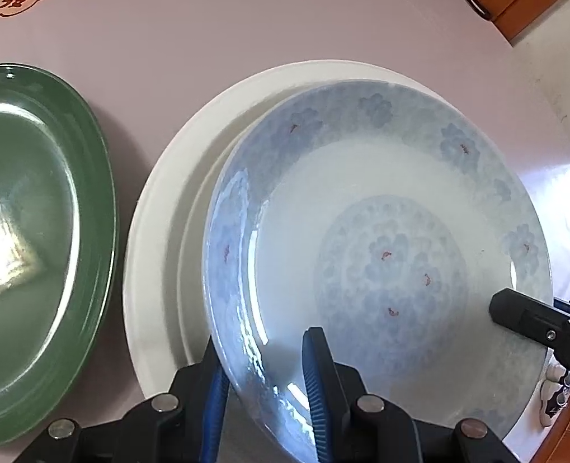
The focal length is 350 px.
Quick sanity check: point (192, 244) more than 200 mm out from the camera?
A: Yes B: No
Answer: B
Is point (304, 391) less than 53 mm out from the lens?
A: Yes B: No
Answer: B
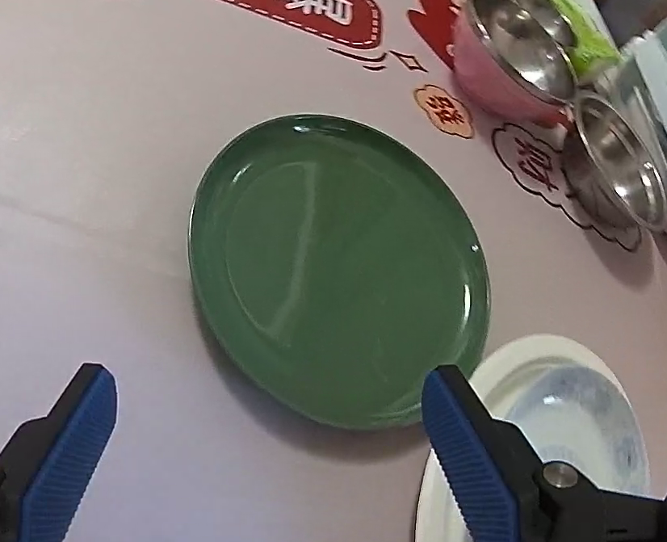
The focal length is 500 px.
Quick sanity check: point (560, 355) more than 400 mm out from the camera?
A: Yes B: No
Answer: B
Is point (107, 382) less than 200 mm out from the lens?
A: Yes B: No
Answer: A
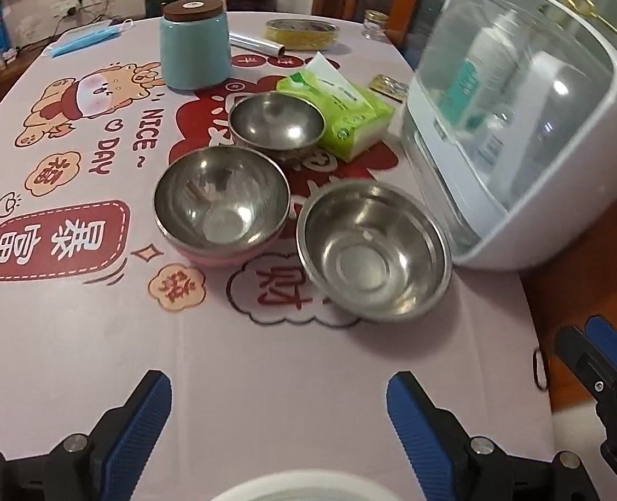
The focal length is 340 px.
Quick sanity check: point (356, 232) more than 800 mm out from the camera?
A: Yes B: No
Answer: B
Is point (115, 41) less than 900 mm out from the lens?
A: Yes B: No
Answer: A
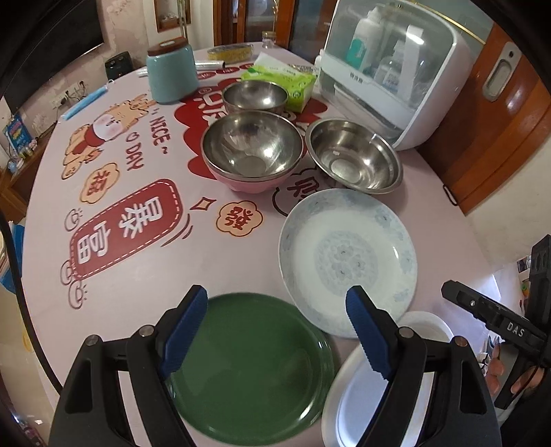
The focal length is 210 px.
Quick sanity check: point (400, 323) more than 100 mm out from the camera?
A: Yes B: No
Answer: A
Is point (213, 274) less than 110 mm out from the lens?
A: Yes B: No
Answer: B
